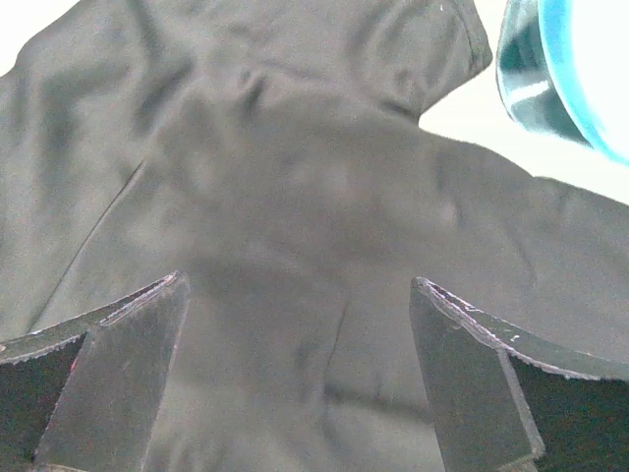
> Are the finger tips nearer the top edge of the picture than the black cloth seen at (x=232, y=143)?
No.
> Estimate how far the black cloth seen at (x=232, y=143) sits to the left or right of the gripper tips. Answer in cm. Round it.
Around 4 cm to the left.
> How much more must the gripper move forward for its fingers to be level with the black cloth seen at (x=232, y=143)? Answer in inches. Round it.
4 in forward.
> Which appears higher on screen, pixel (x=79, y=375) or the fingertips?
The fingertips are higher in the picture.
